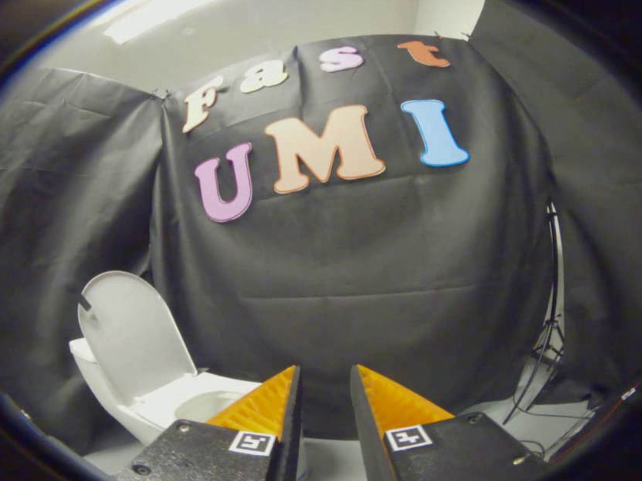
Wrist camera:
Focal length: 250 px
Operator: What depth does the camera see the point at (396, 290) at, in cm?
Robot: ~67.9 cm
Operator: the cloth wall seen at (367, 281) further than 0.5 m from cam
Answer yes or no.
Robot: Yes
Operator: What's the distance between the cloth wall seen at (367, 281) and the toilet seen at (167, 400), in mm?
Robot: ~725 mm
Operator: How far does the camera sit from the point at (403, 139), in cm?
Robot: ~70.4 cm
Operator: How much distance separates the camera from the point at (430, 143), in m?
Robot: ~0.679 m
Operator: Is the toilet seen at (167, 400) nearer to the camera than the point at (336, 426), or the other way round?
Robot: The toilet seen at (167, 400)
